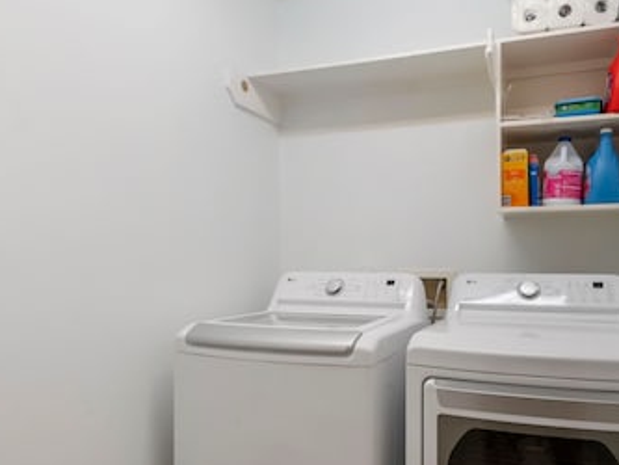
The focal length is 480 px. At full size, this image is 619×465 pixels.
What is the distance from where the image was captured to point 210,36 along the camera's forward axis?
6.77 ft

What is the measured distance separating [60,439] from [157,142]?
37.7 inches

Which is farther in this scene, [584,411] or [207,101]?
[207,101]

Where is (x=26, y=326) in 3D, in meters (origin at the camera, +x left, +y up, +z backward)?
(0.70, -0.25, -1.37)

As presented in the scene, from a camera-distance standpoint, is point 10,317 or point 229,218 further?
point 229,218

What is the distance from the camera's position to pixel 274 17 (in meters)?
2.52

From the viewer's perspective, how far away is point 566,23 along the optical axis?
63.8 inches

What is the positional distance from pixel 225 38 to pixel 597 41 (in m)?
1.47

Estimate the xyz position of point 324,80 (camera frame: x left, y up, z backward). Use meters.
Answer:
(-0.09, 0.68, -2.26)

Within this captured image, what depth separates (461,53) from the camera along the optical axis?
1.84 m

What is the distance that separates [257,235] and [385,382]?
112 cm

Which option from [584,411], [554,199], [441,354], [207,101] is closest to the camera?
[584,411]

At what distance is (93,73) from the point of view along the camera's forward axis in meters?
1.59

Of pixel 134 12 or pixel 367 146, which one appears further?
pixel 367 146

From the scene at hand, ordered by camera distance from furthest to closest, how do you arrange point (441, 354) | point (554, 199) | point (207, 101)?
point (207, 101) > point (554, 199) > point (441, 354)

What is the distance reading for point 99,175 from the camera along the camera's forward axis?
62.4 inches

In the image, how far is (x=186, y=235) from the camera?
6.19 ft

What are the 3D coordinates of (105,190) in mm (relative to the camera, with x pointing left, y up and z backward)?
(595, 119, -1599)

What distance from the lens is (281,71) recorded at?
2186 mm

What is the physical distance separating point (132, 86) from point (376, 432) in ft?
4.35

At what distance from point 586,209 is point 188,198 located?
4.74 ft

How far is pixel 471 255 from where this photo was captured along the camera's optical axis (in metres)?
2.02

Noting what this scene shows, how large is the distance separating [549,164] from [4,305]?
1.71 meters
